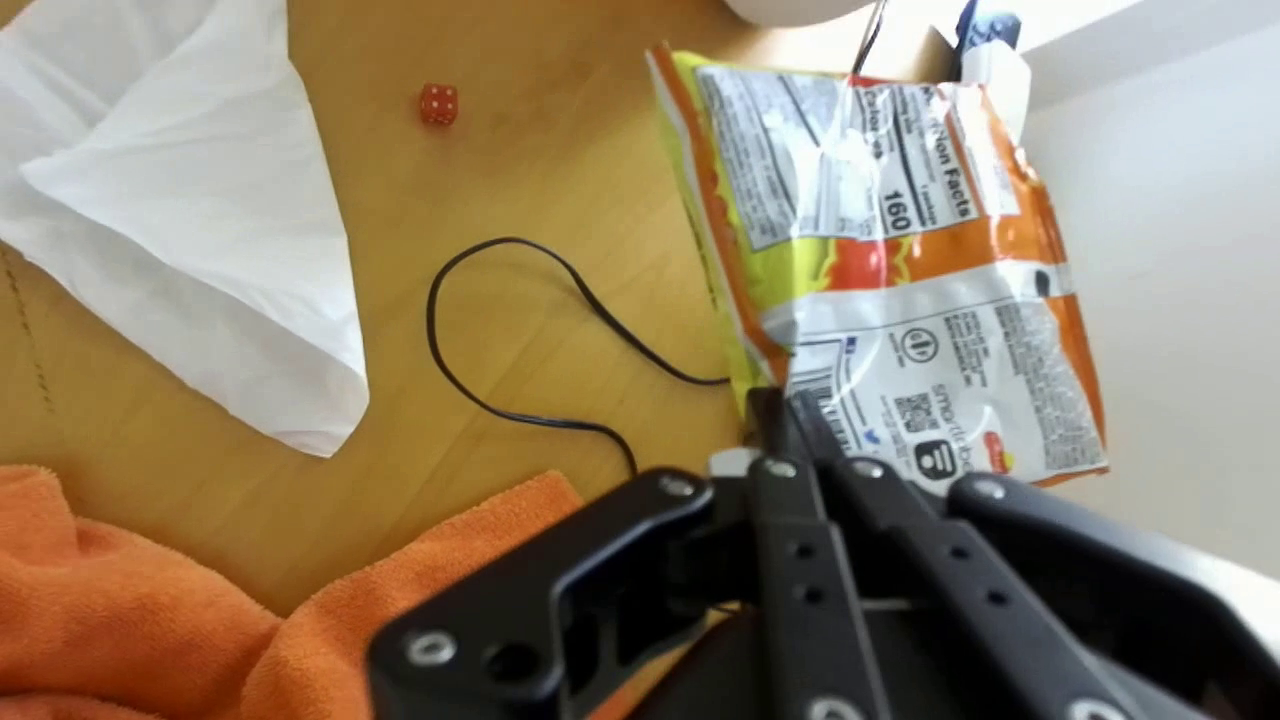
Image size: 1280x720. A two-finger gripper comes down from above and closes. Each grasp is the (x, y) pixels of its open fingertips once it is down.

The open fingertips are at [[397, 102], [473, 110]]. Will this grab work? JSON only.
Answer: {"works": true}

